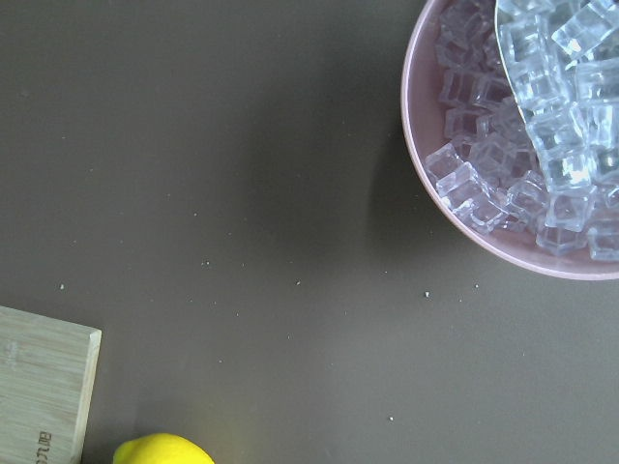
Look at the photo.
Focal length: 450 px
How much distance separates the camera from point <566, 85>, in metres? I'd say 0.248 m.
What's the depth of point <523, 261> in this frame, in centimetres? Maybe 24.6 cm.
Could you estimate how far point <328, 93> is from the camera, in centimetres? It's roughly 34.8 cm from the lens.
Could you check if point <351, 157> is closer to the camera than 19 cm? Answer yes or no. no
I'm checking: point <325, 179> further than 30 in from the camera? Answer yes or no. no
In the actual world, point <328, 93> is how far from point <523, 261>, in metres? Best guess: 0.191 m.
